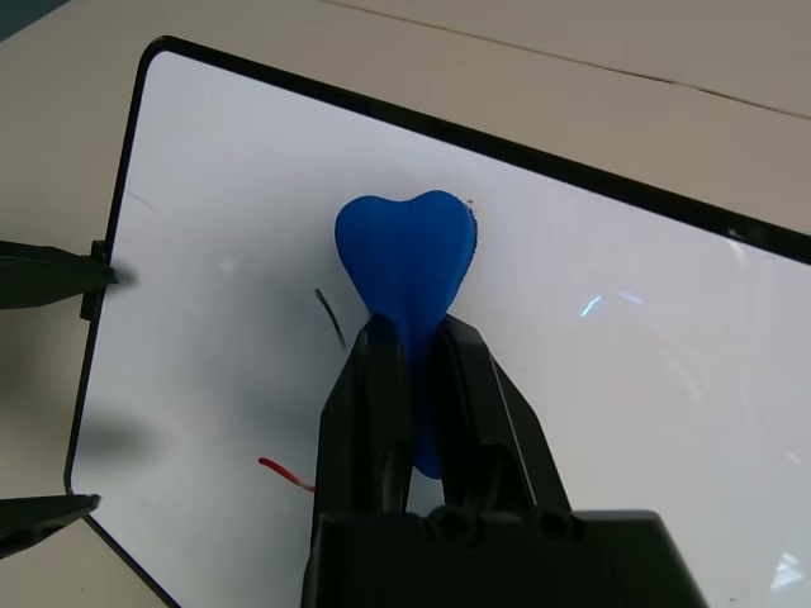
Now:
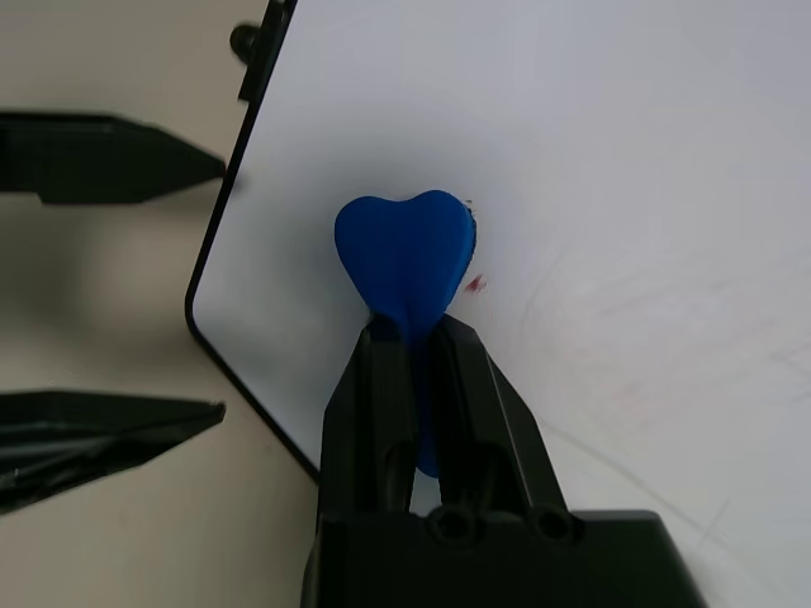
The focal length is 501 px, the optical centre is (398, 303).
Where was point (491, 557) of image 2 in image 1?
on the gripper
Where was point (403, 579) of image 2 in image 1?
on the gripper
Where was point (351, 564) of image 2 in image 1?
on the gripper
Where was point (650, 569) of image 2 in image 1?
on the gripper
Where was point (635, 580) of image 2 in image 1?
on the gripper
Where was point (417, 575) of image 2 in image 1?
on the gripper
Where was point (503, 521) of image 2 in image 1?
on the gripper
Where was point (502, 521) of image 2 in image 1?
on the gripper
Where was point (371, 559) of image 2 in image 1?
on the gripper
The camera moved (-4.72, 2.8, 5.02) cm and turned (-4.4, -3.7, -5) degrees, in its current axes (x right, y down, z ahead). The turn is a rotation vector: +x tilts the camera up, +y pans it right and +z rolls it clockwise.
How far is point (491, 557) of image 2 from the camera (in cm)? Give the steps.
Same point in image 1: it moves with the camera, so can't triangulate
Depth ≈ 6.2 cm
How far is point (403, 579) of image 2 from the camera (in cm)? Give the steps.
Same point in image 1: it moves with the camera, so can't triangulate
Depth ≈ 5.8 cm
